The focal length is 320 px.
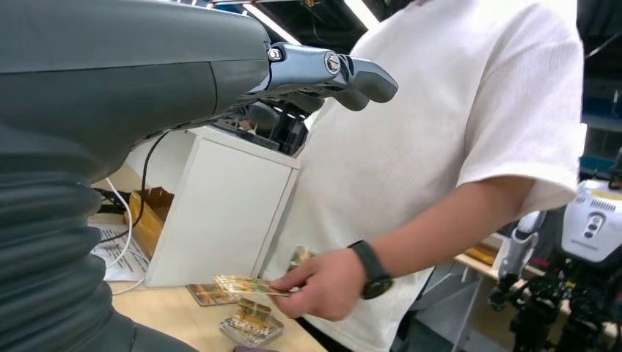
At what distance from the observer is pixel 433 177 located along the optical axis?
19.58 inches

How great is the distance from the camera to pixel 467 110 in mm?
485
